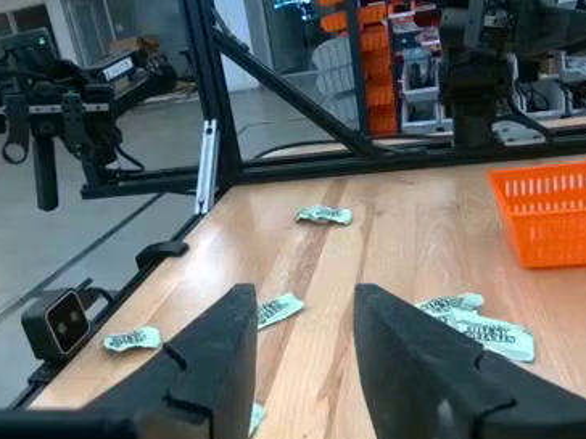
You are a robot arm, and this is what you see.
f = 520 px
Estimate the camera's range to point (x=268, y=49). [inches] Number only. 189.8
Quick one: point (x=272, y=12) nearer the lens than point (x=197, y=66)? No.
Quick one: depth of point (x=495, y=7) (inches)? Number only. 20.1
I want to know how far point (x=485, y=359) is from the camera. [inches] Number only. 2.9
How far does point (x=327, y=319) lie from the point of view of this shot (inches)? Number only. 16.9
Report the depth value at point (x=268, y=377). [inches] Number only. 14.5
